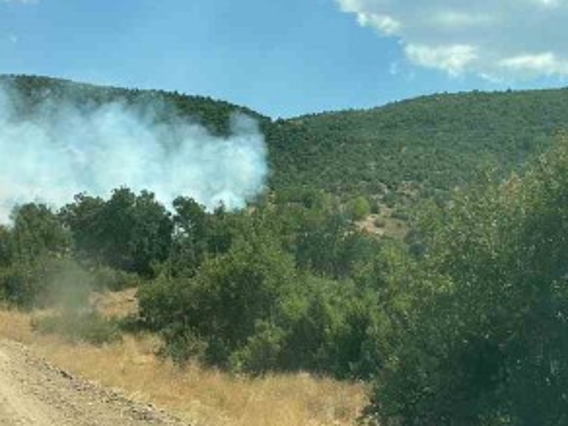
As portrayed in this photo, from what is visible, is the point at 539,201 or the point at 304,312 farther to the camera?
the point at 304,312

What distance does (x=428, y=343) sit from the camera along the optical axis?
487 inches

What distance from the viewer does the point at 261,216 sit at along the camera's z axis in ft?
123

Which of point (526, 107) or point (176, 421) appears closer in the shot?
point (176, 421)

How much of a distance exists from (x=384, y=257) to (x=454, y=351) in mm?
12518

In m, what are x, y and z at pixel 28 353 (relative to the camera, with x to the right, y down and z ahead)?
(-7.13, 3.88, 27.16)

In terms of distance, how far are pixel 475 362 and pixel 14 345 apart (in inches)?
823

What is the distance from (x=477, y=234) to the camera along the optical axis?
12071mm

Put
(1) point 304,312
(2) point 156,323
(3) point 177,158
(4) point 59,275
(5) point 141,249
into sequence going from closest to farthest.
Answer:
(1) point 304,312 → (2) point 156,323 → (4) point 59,275 → (5) point 141,249 → (3) point 177,158

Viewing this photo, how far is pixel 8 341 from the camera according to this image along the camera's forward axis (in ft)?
103

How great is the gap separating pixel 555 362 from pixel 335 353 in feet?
38.9

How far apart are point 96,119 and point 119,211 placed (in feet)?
76.7

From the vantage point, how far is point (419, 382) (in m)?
12.6

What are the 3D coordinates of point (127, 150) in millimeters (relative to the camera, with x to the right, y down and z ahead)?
(-11903, -4766, 72979)

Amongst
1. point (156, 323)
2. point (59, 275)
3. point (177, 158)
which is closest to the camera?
point (156, 323)

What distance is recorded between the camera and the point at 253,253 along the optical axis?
89.6ft

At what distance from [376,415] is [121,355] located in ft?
46.4

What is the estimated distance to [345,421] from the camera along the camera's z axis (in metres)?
16.1

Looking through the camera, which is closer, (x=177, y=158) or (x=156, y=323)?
(x=156, y=323)

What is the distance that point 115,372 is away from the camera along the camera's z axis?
21.6 metres

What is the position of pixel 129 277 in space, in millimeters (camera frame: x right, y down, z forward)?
(-8112, 3340, 50795)

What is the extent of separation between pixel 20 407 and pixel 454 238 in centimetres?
777

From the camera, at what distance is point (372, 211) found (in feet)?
207
